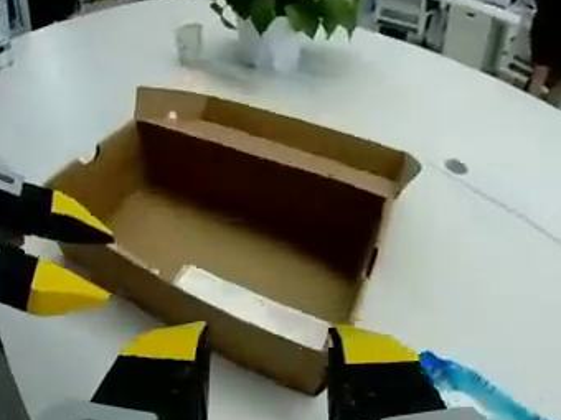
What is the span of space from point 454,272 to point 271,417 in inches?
9.39

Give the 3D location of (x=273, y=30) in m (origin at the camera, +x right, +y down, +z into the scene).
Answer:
(-0.012, -0.361, 0.639)

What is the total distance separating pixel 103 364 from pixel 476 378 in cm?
30.0

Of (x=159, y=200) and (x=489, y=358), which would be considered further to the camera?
(x=159, y=200)

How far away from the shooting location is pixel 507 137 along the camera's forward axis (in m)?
0.573

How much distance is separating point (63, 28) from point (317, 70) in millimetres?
1116

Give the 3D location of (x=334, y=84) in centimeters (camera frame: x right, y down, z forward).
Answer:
(11.3, -25.6, 68.2)

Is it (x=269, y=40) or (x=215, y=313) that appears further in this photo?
(x=269, y=40)

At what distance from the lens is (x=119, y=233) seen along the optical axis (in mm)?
355

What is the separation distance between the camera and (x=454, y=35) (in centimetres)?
251.9

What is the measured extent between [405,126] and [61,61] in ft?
2.937

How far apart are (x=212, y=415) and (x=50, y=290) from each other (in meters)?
0.158

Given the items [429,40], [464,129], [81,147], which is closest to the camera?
[81,147]

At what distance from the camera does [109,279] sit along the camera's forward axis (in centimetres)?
28.9

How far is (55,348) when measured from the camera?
0.250m

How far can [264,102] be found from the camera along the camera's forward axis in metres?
0.599

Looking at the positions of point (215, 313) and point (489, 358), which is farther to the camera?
point (489, 358)

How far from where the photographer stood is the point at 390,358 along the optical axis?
8.9 centimetres

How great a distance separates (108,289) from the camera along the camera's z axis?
0.304m

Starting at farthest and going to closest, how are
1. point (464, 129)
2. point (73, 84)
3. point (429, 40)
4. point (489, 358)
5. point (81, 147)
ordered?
point (429, 40)
point (73, 84)
point (464, 129)
point (81, 147)
point (489, 358)

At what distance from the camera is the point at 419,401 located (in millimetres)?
68

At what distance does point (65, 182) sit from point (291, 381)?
273 millimetres

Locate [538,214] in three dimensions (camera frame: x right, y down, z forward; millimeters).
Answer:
(379, 21, 414)
